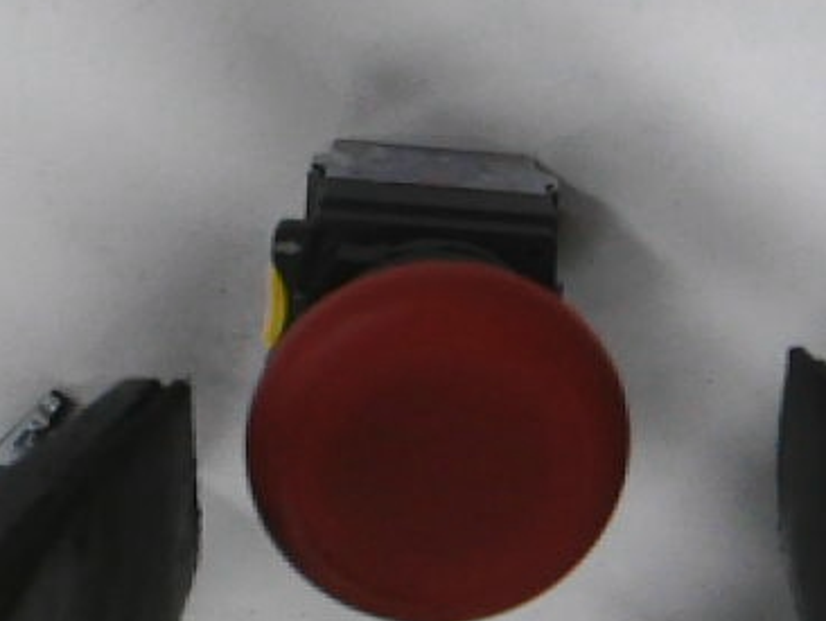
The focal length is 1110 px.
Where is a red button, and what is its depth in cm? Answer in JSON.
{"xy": [436, 445], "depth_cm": 10.8}
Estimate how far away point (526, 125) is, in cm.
17.9
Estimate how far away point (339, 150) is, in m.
0.17
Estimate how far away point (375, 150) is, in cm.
17.3
